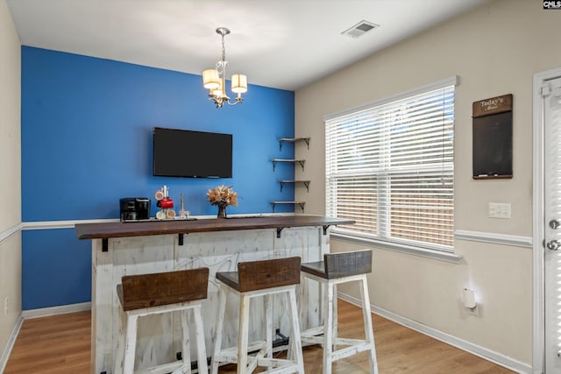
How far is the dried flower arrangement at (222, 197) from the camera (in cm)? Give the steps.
Endpoints: (206, 194), (238, 196)
Actual span ≈ 36.7 cm
Span in the image = √((238 − 206)² + (196 − 194)²) = 32 px
Focal length ≈ 350 px
Depth = focal length × actual span / span in the image = 350 × 36.7 / 32 = 401.4 cm
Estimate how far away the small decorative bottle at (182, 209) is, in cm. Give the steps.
Endpoints: (183, 193), (183, 218)
Actual span ≈ 30.8 cm
Span in the image = 218 − 193 = 25 px
Depth = focal length × actual span / span in the image = 350 × 30.8 / 25 = 431.2 cm
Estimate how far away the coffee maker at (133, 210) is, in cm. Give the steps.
Endpoints: (119, 209), (150, 209)
Actual span ≈ 33.8 cm
Span in the image = 150 − 119 = 31 px
Depth = focal length × actual span / span in the image = 350 × 33.8 / 31 = 381.6 cm
